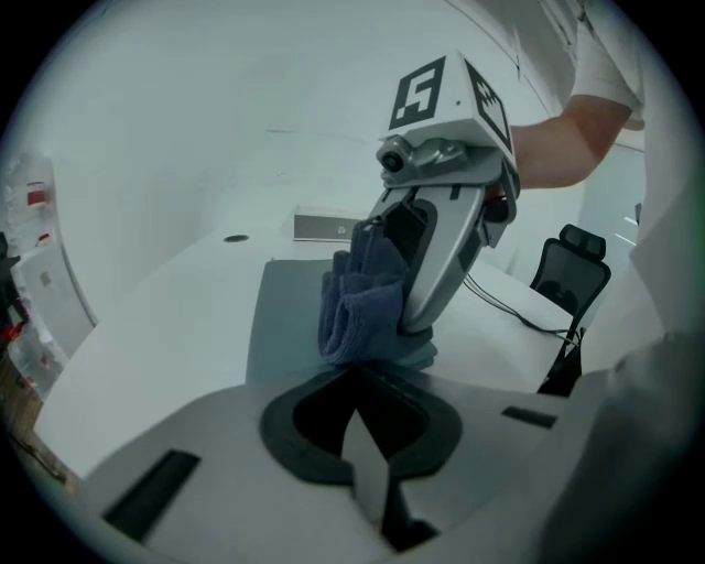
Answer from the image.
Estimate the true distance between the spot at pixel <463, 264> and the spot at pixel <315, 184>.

0.529 m

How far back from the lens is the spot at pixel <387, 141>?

0.121 m

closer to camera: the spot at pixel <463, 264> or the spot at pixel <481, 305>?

The spot at pixel <463, 264>

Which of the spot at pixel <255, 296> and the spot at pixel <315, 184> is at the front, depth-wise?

The spot at pixel <255, 296>

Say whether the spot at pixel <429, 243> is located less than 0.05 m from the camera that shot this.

No

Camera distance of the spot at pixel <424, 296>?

0.107 m

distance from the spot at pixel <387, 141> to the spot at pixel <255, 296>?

0.217 m

